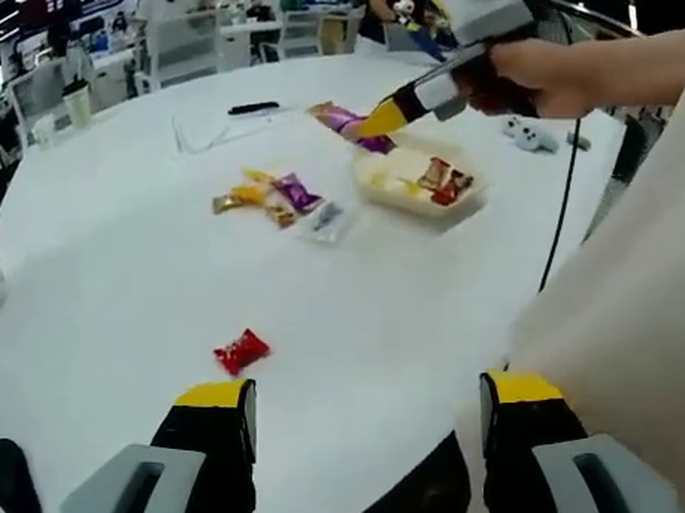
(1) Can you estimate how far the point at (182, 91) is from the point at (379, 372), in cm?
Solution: about 96.6 centimetres
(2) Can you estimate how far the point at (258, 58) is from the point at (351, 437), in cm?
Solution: about 329.2 centimetres
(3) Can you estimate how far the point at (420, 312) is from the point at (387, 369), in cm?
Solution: about 7.1 centimetres
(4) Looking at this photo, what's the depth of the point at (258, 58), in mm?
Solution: about 2626 millimetres
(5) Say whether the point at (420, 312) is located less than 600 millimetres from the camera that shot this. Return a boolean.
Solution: true
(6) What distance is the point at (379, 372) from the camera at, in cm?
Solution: about 26.1 centimetres
